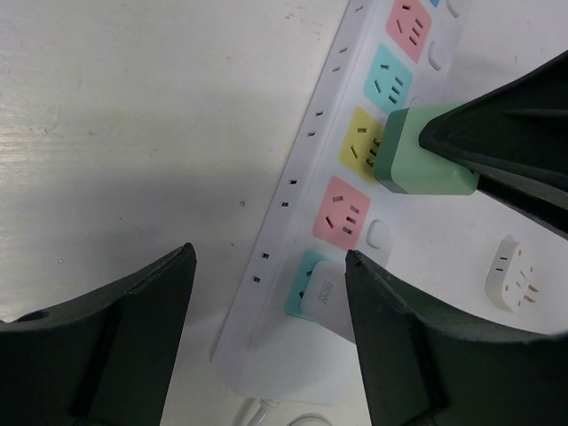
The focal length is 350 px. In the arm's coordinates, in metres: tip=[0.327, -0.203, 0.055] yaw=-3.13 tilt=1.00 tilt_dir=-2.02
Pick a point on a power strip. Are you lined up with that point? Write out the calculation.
Power strip: at (393, 48)
Going straight down, the gripper lands at: (225, 246)
Offset right in the picture: about 0.088 m
Offset up in the picture: about 0.115 m
Picture right, in the arm's axes = (cos(yaw), sin(yaw)) = (cos(-3.13), sin(-3.13)) = (-1.000, -0.012)
Picture up, in the arm's axes = (-sin(yaw), cos(yaw)) = (0.012, -1.000)
Move = offset right * picture right + offset up * picture up = 0.088 * (-1.000, -0.012) + 0.115 * (0.012, -1.000) = (-0.087, -0.116) m
Goal = tip + move = (0.327, -0.203) + (-0.087, -0.116) = (0.240, -0.319) m
Length of the move = sqrt((-0.087)^2 + (-0.116)^2) = 0.145 m
Lined up (within 0.02 m)? 0.145 >= 0.02, so no
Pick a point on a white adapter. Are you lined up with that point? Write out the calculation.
White adapter: at (509, 286)
Going straight down, the gripper lands at: (225, 246)
Offset right in the picture: about 0.294 m
Offset up in the picture: about -0.053 m
Picture right, in the arm's axes = (cos(yaw), sin(yaw)) = (cos(-3.13), sin(-3.13)) = (-1.000, -0.012)
Picture up, in the arm's axes = (-sin(yaw), cos(yaw)) = (0.012, -1.000)
Move = offset right * picture right + offset up * picture up = 0.294 * (-1.000, -0.012) + (-0.053) * (0.012, -1.000) = (-0.295, 0.049) m
Goal = tip + move = (0.327, -0.203) + (-0.295, 0.049) = (0.032, -0.154) m
Length of the move = sqrt((-0.295)^2 + 0.049^2) = 0.299 m
Lined up (within 0.02 m)? 0.299 >= 0.02, so no
